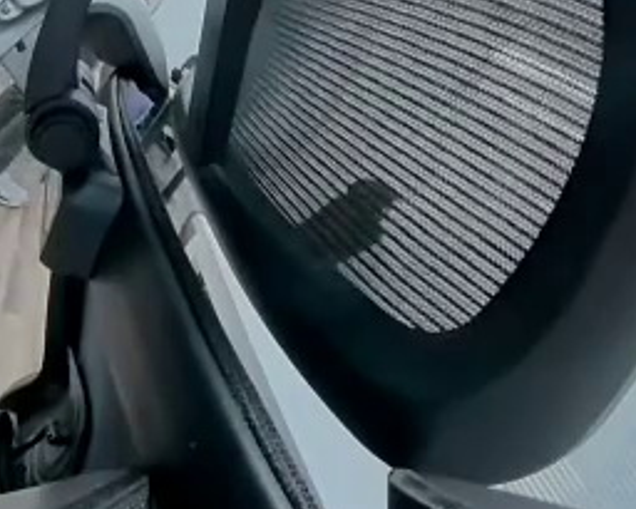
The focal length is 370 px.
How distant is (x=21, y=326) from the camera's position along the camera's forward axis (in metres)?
0.896

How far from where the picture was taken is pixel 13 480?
7.91 inches

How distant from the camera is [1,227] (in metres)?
1.083

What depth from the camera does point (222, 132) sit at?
223 millimetres

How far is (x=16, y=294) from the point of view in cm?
95.7

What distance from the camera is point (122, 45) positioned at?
246mm
